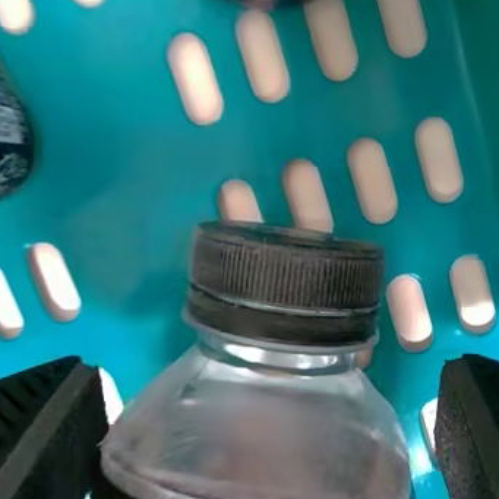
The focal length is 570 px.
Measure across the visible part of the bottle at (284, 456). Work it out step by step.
Actual size ≈ 5.9 cm
Edge pixels: (103, 450), (407, 461)
Size in the image = √((407 - 103)² + (461 - 450)²) = 304 px
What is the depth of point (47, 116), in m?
0.147
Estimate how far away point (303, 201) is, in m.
0.152
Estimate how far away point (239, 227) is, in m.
0.117
